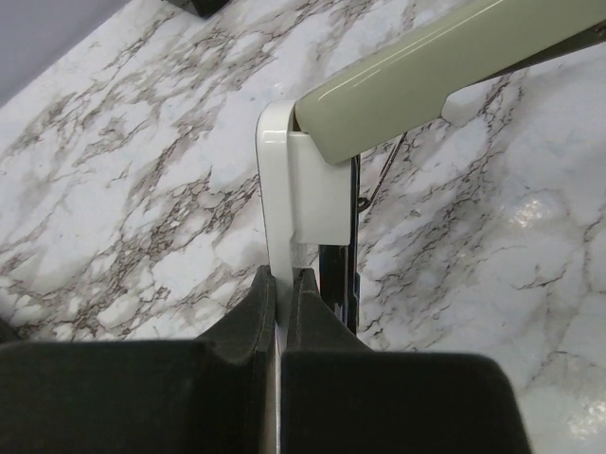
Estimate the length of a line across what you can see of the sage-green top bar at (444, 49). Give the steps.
True span ≈ 1.7 cm
Edges: (430, 25), (465, 85)
Span in the image = √((465 − 430)² + (85 − 25)²) = 69 px
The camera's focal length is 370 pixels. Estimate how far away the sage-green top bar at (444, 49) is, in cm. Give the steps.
Distance = focal length × true span ÷ span in the image = 370 × 1.7 ÷ 69 = 9.1 cm
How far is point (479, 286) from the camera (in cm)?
22.9
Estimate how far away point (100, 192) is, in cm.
35.0
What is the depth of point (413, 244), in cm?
24.9
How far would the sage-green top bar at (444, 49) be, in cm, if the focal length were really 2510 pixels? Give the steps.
Distance = focal length × true span ÷ span in the image = 2510 × 1.7 ÷ 69 = 61.8 cm
